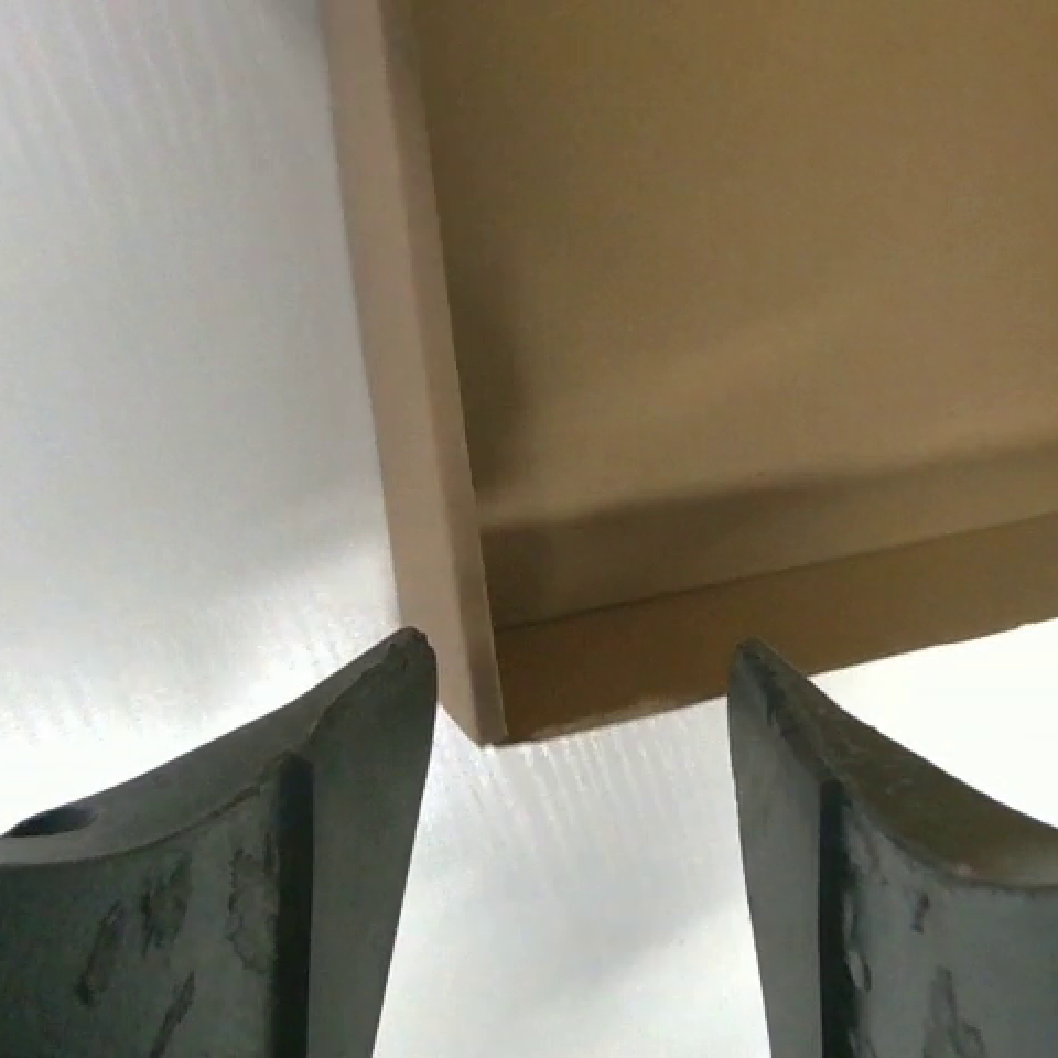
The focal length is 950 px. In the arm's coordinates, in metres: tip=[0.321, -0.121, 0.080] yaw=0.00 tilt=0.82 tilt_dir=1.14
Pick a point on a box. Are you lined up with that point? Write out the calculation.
Box: at (474, 702)
Where the gripper would land, going straight down: (454, 561)
Offset right in the image ≈ -0.012 m (measured in the arm's xy plane; from this camera angle, the point appears right of the landing spot)
Offset up in the image ≈ -0.013 m
Image right, in the arm's axes = (cos(yaw), sin(yaw)) = (cos(0.00), sin(0.00)) = (1.000, 0.000)
Image up, in the arm's axes = (-sin(yaw), cos(yaw)) = (0.000, 1.000)
Move = offset right · image right + offset up · image up = -0.012 · (1.000, 0.000) + (-0.013) · (0.000, 1.000) = (-0.012, -0.013) m
New position = tip + move = (0.321, -0.121) + (-0.012, -0.013) = (0.309, -0.134) m
Length of the move = √((-0.012)² + (-0.013)²) = 0.018 m
Lined up (within 0.02 m)? 0.018 < 0.02, so yes
